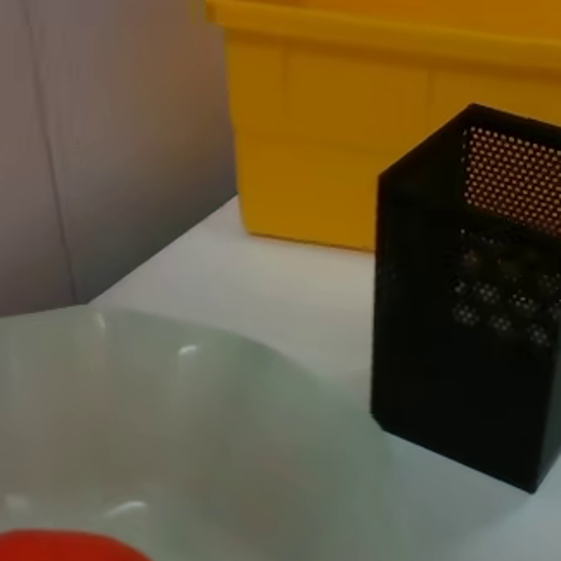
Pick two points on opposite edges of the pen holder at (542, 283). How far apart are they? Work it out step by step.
Physical size ≈ 12.8 cm
Opposite edges: (454, 457), (525, 119)
Size in the image = √((525 − 454)² + (457 − 119)²) = 345 px
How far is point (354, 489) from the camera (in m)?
0.313
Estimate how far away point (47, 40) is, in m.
0.443
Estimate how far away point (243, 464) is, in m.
0.352
